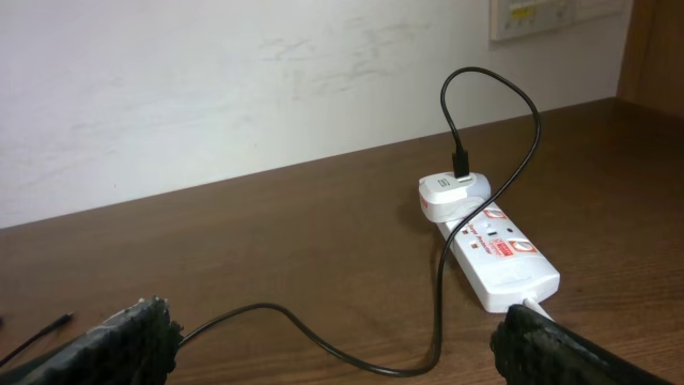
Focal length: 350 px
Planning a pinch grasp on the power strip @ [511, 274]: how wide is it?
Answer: 94mm
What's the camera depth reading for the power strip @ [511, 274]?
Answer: 285mm
